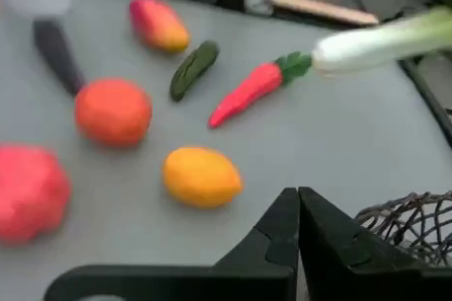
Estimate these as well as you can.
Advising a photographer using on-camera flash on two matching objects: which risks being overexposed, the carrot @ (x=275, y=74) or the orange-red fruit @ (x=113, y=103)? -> the orange-red fruit
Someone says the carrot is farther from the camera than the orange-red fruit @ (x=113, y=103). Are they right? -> yes
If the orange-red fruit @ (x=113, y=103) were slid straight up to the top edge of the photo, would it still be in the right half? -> no
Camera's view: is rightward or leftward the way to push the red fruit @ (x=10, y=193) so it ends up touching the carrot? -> rightward
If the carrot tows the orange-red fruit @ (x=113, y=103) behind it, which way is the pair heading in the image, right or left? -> right
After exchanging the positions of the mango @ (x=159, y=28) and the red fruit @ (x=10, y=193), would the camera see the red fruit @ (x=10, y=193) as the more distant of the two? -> yes
